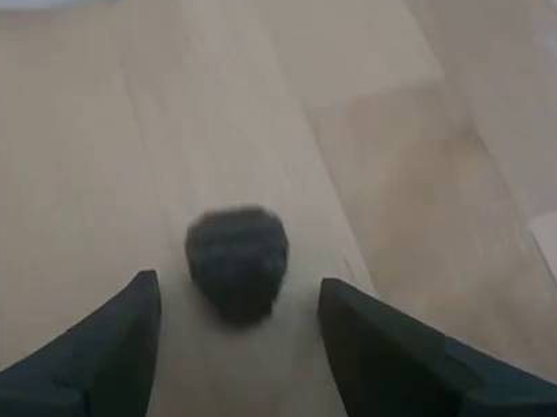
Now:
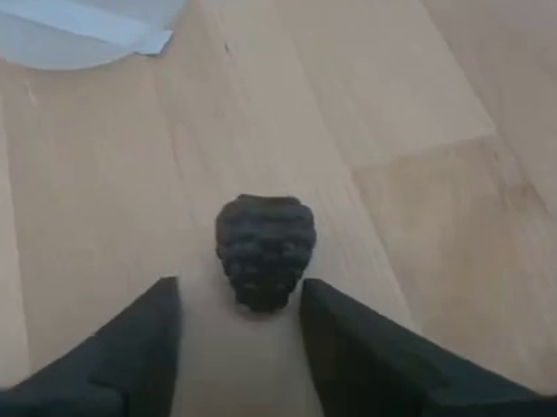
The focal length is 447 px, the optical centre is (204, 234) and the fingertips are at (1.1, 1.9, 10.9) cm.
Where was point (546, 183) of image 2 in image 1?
[487, 125]
